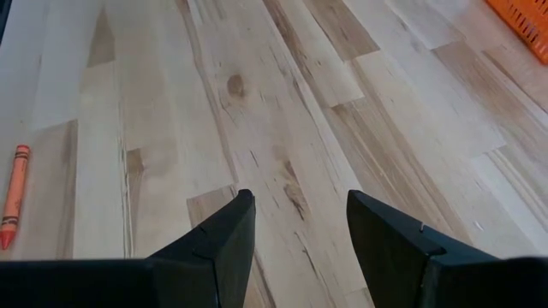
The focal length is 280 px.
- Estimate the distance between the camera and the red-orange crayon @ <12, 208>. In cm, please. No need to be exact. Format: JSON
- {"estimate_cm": 22}
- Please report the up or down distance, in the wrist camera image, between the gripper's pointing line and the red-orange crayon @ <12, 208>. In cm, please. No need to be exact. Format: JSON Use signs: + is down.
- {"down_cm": 6}
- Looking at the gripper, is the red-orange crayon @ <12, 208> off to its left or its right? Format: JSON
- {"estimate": "left"}
